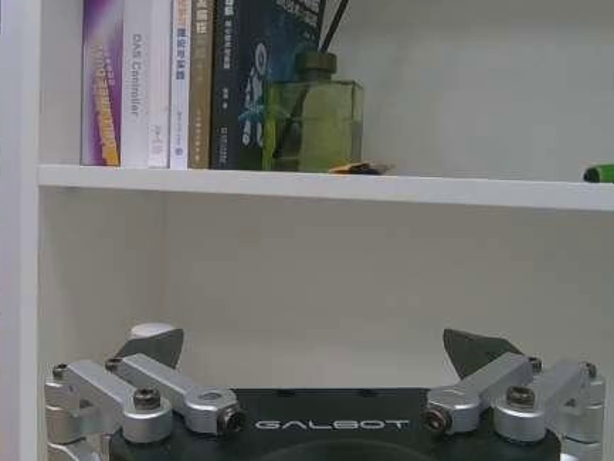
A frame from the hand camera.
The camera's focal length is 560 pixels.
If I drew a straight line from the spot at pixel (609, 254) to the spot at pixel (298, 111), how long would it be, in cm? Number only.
36.0
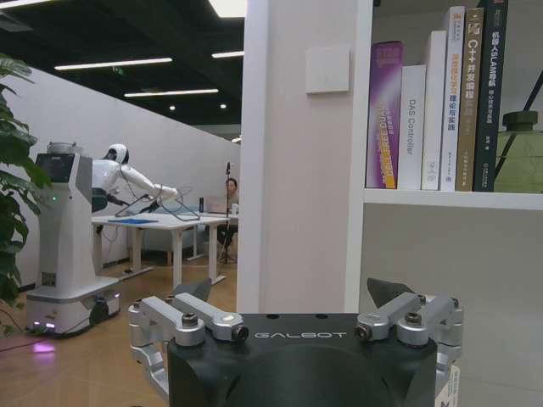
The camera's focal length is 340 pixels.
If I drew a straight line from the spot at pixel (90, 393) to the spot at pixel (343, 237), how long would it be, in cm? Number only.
173.3
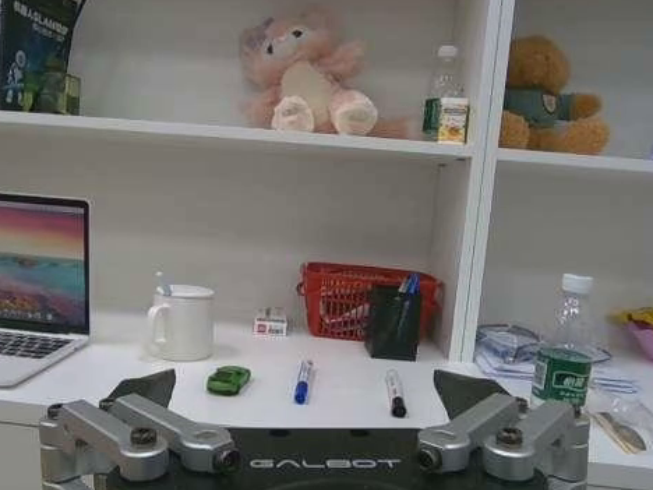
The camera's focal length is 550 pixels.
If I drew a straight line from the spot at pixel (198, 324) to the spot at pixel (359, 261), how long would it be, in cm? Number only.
45.3
